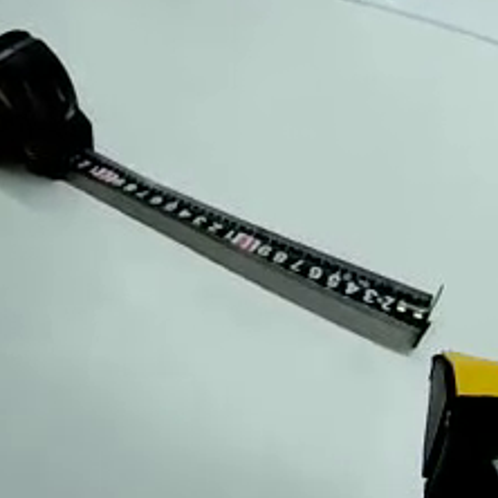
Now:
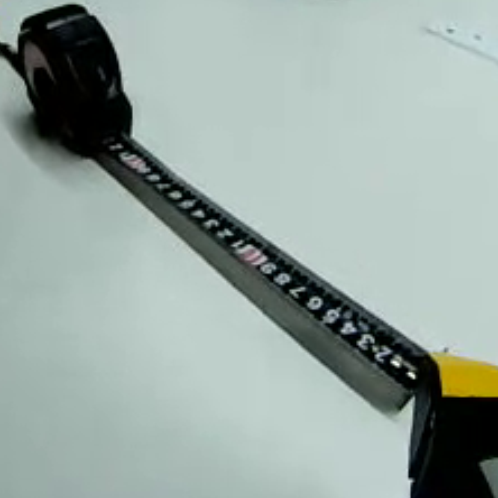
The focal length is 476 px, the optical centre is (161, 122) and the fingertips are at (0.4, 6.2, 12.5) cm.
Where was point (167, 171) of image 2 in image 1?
[141, 179]
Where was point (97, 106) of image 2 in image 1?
[58, 127]
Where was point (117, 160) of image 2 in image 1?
[89, 176]
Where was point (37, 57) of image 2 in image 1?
out of view
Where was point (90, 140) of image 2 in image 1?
[58, 161]
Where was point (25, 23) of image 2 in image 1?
out of view
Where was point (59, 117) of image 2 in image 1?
[20, 145]
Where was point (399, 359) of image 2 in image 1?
[403, 304]
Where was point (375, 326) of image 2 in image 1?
[374, 280]
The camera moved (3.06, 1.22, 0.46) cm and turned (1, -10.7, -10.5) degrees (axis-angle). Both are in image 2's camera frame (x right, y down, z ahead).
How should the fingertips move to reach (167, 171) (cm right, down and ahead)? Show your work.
Match in image 1: (141, 179)
Lens distortion: small
Corrected for the turn = (141, 179) rotated by (-1, 10.7, 10.5) degrees = (219, 191)
Disparity in x = 219 - 167 = 52 px
Pixels from centre = 219 - 161 = 58 px
Depth = (focal length · move right - pixels from centre · move ahead) / disparity = (476 · 3.06 - 58 · 0.46) / 52 = (1456.56 - 26.68) / 52 = 1429.88 / 52 = 27.5 cm
Right of the camera = (x - centre x) · depth / focal length = (167 - 161) · 27.5 / 476 = 0.3 cm
Down from the camera = (y - centre y) · depth / focal length = (171 - 122) · 27.5 / 476 = 2.8 cm
From the fingertips = (right, down, depth) - fingertips = (0.3, 2.8, 27.5) - (0.4, 6.2, 12.5) = (-0.1, -3.4, 15.0) cm
Is that point where the fingertips would close? no
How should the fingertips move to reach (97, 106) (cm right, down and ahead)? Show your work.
Match in image 1: (58, 127)
Lens distortion: small
Corrected for the turn = (58, 127) rotated by (-1, 10.7, 10.5) degrees = (148, 125)
Disparity in x = 148 - 97 = 51 px
Pixels from centre = 148 - 161 = -13 px
Depth = (focal length · move right - pixels from centre · move ahead) / disparity = (476 · 3.06 - (-13) · 0.46) / 51 = (1456.56 - (-5.98)) / 51 = 1462.54 / 51 = 28.7 cm
Right of the camera = (x - centre x) · depth / focal length = (97 - 161) · 28.7 / 476 = -3.9 cm
Down from the camera = (y - centre y) · depth / focal length = (106 - 122) · 28.7 / 476 = -1.0 cm
From the fingertips = (right, down, depth) - fingertips = (-3.9, -1.0, 28.7) - (0.4, 6.2, 12.5) = (-4.3, -7.2, 16.2) cm
Is that point where the fingertips would close? no
